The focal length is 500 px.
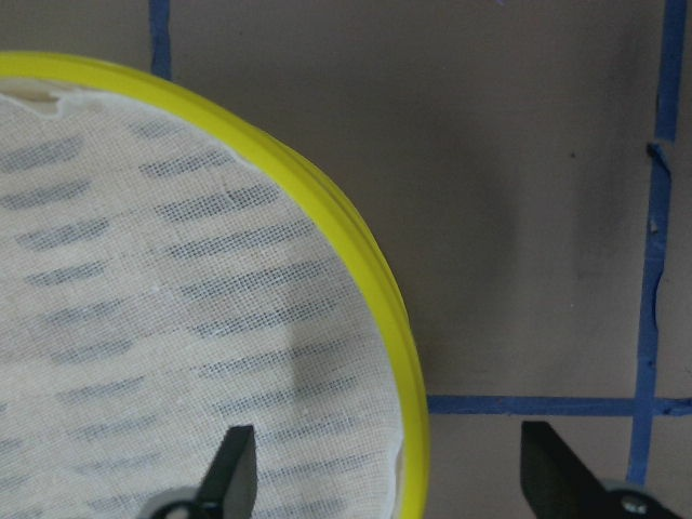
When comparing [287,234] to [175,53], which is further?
[175,53]

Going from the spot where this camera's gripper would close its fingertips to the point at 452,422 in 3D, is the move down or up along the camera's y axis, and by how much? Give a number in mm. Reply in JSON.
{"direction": "down", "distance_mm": 26}

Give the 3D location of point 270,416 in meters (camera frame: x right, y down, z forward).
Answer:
(-0.026, 0.053, 0.171)

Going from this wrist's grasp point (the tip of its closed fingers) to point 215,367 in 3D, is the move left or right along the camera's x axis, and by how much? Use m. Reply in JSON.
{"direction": "left", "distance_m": 0.056}

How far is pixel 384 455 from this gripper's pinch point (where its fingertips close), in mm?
11

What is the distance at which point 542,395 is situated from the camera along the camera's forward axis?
0.835ft

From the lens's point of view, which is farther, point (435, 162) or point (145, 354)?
point (435, 162)

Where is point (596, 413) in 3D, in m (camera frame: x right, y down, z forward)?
(0.126, 0.078, 0.255)

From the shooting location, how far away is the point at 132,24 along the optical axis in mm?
238

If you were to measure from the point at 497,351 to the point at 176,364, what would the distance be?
157 millimetres

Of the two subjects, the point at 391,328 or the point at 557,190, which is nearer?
the point at 391,328

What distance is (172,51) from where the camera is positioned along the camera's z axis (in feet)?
0.785

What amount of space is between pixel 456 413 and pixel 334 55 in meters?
0.187

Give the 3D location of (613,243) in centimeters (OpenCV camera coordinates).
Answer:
(12.8, -0.8, 24.3)

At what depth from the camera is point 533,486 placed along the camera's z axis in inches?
5.44

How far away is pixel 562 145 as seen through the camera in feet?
0.779

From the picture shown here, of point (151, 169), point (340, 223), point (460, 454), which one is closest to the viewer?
point (340, 223)

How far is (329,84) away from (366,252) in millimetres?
131

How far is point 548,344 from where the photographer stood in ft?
0.823

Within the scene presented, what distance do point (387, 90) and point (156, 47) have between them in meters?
0.112

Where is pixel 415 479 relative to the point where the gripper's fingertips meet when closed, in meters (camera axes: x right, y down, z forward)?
(0.007, 0.004, -0.019)

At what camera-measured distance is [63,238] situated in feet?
0.539

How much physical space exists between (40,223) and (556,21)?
229 mm

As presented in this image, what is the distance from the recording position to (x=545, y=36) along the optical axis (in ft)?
0.758

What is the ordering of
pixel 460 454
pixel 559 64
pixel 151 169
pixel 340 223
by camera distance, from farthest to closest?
1. pixel 460 454
2. pixel 559 64
3. pixel 151 169
4. pixel 340 223

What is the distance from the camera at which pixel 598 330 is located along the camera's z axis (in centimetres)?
24.9
